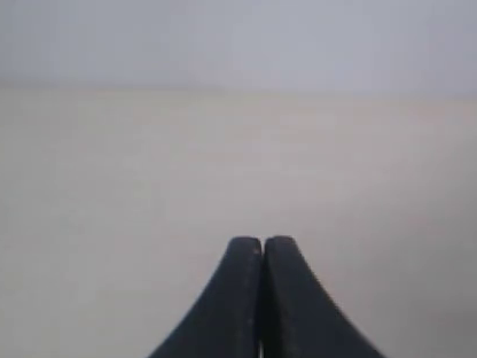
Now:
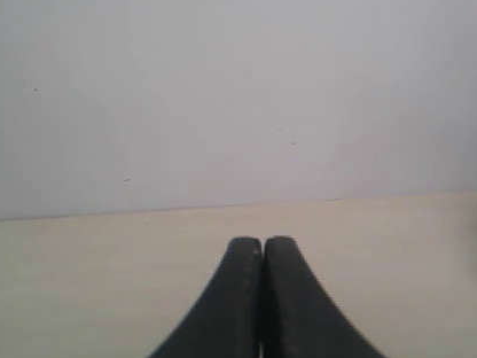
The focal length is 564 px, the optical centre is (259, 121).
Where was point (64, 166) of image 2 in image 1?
[211, 47]
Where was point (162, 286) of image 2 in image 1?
[298, 172]
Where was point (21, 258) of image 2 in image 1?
[174, 129]
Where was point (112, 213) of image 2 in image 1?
[253, 94]
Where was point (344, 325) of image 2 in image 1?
on the gripper
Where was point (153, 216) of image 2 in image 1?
[290, 100]
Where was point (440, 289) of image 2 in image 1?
out of view
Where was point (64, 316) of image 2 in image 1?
[213, 188]
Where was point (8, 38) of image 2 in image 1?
out of view
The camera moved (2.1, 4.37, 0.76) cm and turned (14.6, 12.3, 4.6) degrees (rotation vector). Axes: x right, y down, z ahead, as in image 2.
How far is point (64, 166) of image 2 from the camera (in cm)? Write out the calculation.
Same point in image 1: (211, 47)
Lens distortion: small
Corrected for the turn = (211, 47) rotated by (-14.6, -12.3, -4.6) degrees = (84, 201)
Disparity in y = 201 - 166 = 35 px
Pixels from centre = 201 - 121 = 80 px
Depth = (focal length × move down - pixels from centre × move ahead) / disparity = (564 × 4.37 - 80 × 0.76) / 35 = (2464.68 - 60.8) / 35 = 2403.88 / 35 = 68.7 cm
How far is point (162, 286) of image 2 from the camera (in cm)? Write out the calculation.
Same point in image 1: (298, 172)
Lens distortion: small
Corrected for the turn = (298, 172) rotated by (-14.6, -12.3, -4.6) degrees = (185, 327)
Disparity in y = 327 - 286 = 41 px
Pixels from centre = 327 - 121 = 206 px
Depth = (focal length × move down - pixels from centre × move ahead) / disparity = (564 × 4.37 - 206 × 0.76) / 41 = (2464.68 - 156.56) / 41 = 2308.12 / 41 = 56.3 cm
